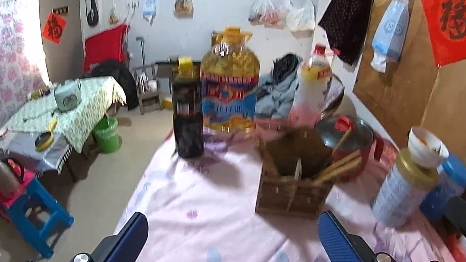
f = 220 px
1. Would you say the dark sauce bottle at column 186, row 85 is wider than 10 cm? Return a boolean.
False
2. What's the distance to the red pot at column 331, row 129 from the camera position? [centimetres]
52.3
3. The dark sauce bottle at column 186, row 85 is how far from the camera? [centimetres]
47.7
